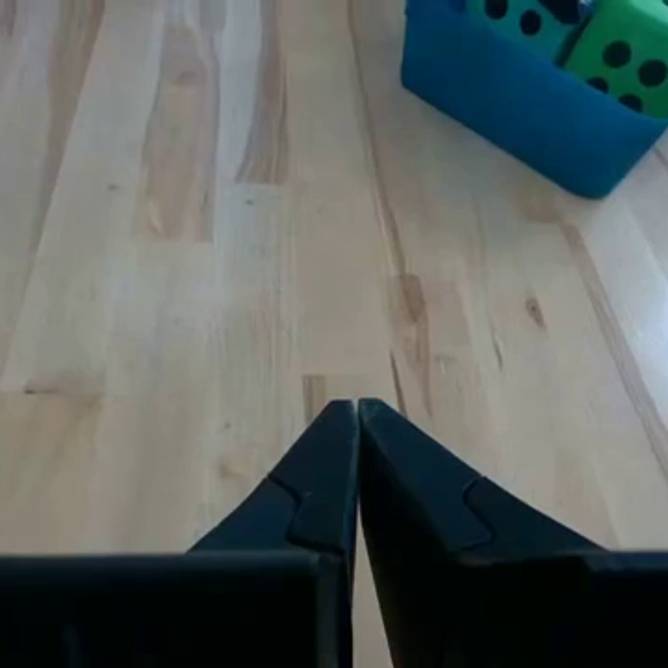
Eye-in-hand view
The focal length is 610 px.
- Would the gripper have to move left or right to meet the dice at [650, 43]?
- Right
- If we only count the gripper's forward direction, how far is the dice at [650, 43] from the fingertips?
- 31.6 cm
